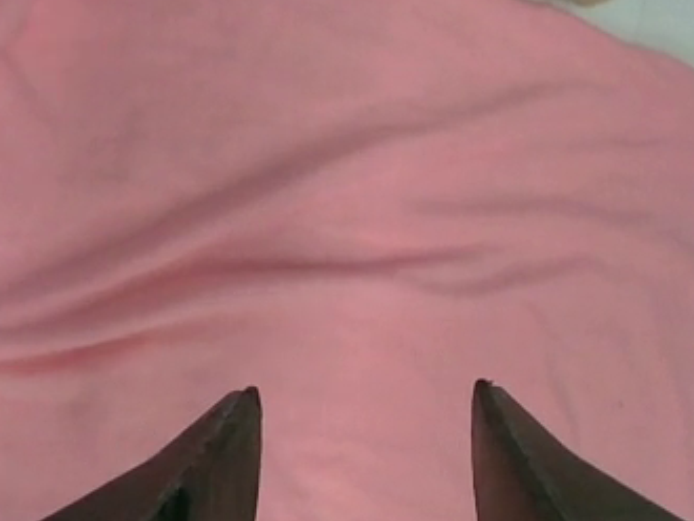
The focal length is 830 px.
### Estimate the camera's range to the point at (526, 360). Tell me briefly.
About 38.9 centimetres.

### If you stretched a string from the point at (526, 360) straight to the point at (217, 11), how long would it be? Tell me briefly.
roughly 20.8 centimetres

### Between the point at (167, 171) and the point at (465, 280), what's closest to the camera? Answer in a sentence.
The point at (167, 171) is in front.

